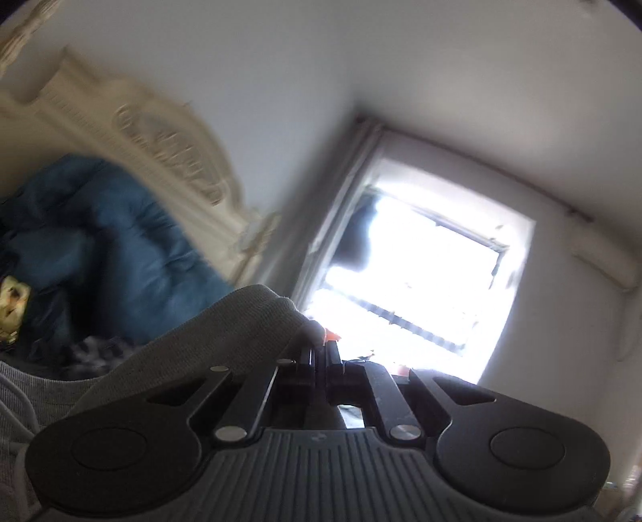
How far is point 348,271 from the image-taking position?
244.7 cm

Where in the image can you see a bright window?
(421, 281)

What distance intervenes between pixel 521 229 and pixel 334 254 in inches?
64.82

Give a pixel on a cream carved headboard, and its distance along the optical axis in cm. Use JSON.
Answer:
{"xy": [161, 137], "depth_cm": 95.1}

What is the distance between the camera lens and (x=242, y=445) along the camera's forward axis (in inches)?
2.18

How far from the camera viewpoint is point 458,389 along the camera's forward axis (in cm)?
7.9

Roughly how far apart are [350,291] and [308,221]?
773 mm

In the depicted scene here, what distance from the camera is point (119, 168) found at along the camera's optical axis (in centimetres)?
71.5

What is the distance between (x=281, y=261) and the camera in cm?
220.0

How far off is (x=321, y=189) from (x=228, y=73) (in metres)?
1.251

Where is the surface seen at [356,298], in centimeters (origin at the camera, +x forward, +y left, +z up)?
(263.9, -32.4, -19.4)

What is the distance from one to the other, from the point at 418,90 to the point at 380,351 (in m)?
2.174

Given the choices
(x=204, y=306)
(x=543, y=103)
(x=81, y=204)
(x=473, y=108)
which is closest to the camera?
(x=81, y=204)

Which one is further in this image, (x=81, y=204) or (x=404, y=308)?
(x=404, y=308)

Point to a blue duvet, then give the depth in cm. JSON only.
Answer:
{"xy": [133, 241], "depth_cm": 64.1}

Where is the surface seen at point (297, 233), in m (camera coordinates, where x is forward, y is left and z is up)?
(2.245, 0.170, 0.327)

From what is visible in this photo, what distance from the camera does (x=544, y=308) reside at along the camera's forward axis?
5.915 ft

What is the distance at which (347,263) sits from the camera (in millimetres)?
2388

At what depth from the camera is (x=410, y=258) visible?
2.586m

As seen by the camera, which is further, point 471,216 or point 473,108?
point 471,216

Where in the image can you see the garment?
(225, 333)
